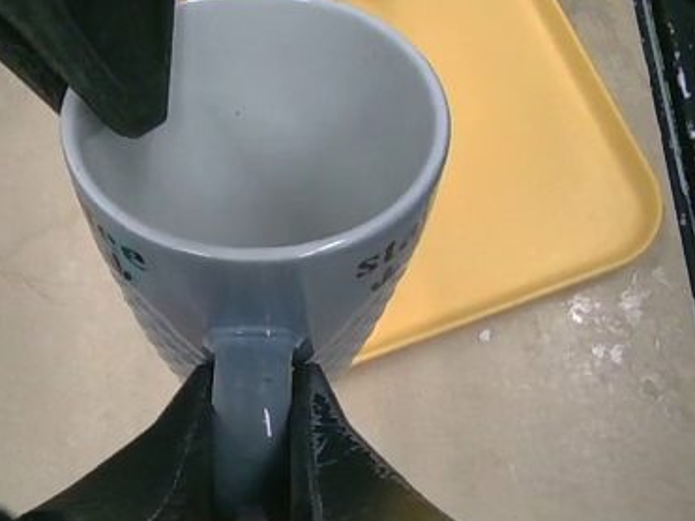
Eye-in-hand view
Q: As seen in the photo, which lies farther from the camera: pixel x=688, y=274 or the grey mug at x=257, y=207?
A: Pixel x=688, y=274
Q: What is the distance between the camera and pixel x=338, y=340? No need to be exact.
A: 139 millimeters
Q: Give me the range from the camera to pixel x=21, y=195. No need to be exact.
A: 357 millimeters
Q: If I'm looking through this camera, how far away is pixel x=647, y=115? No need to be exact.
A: 373 millimeters
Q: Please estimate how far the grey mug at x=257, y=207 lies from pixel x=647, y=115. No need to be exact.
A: 268 millimeters
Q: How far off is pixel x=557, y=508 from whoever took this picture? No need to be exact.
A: 315 millimeters
